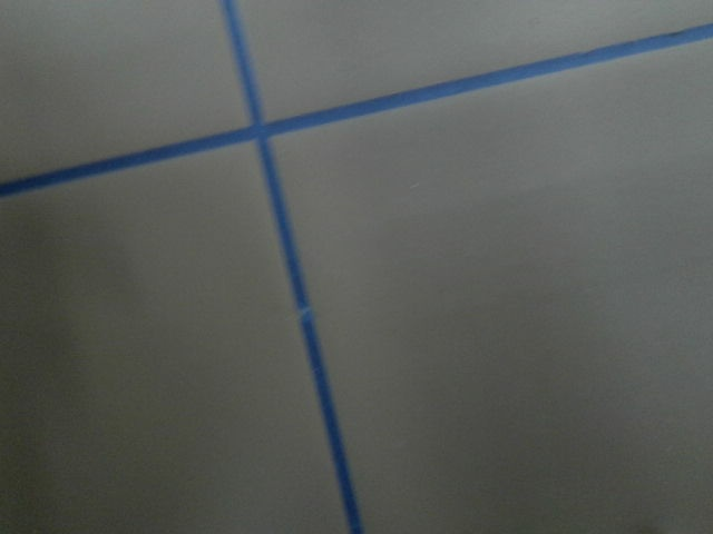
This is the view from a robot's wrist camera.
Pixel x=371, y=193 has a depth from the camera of 14.0 inches.
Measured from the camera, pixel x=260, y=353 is 13.9 inches away.
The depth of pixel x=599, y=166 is 14.5 inches.
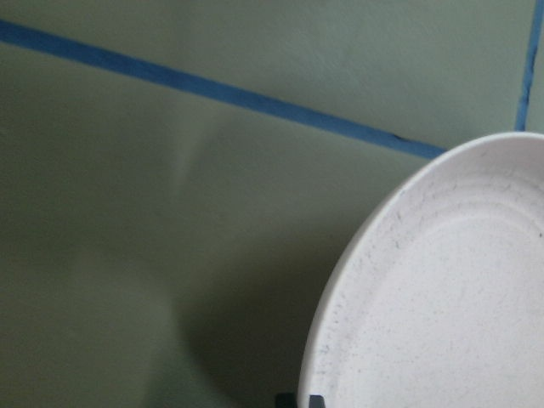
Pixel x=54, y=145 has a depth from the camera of 7.2 inches.
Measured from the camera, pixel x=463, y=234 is 8.1 inches away.
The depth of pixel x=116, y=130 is 7.5 inches.
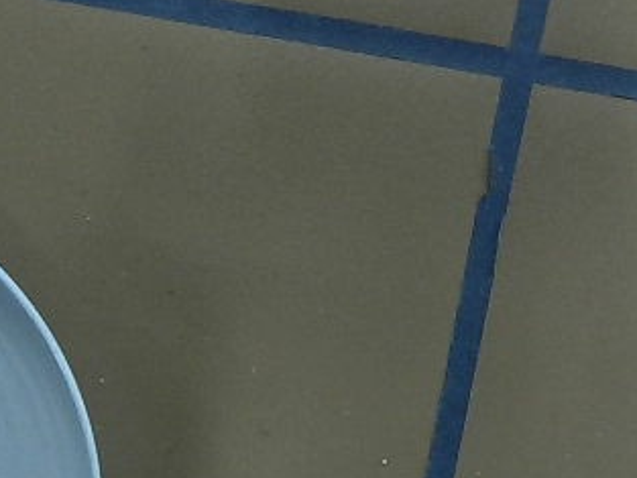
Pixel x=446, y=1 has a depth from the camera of 13.0 inches.
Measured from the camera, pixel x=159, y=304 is 12.8 inches away.
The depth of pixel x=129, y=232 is 12.8 inches.
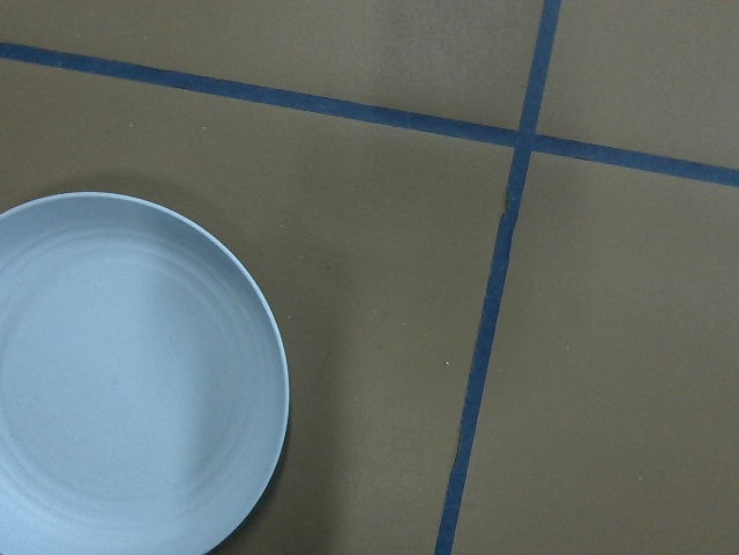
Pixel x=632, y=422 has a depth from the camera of 12.9 inches.
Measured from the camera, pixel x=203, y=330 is 13.0 inches away.
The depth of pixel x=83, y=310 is 13.0 inches.
